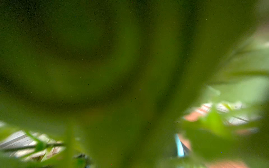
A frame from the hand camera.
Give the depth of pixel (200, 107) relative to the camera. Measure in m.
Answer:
0.066 meters
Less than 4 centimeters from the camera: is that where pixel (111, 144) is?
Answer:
no
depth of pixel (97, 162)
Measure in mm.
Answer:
67 millimeters
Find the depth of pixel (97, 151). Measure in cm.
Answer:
7.6 centimeters
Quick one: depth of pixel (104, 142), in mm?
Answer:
80 millimeters
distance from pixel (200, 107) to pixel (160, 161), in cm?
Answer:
5.4 centimeters
